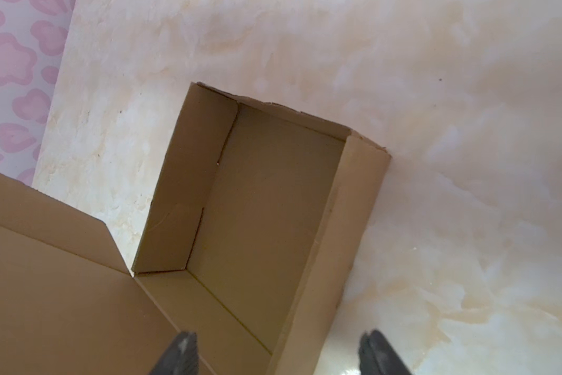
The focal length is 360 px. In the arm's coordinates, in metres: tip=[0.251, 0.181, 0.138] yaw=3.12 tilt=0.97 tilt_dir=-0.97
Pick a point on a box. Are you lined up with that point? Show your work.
Box: pixel (269, 179)
Where the gripper would land if it went straight down: (427, 301)
Offset right in the picture ≈ -0.106 m
Offset up in the picture ≈ 0.075 m
Picture right, in the arm's axes = (cos(yaw), sin(yaw)) = (cos(3.12), sin(3.12)) = (-1.000, 0.022)
Picture up, in the arm's axes = (-sin(yaw), cos(yaw)) = (-0.022, -1.000)
Move = offset right × picture right + offset up × picture up = -0.106 × (-1.000, 0.022) + 0.075 × (-0.022, -1.000) = (0.104, -0.077) m
Goal = tip + move = (0.251, 0.181) + (0.104, -0.077) = (0.355, 0.104) m
Length of the move = √(0.104² + (-0.077)²) = 0.129 m
Lined up (within 0.02 m)? 0.129 ≥ 0.02, so no
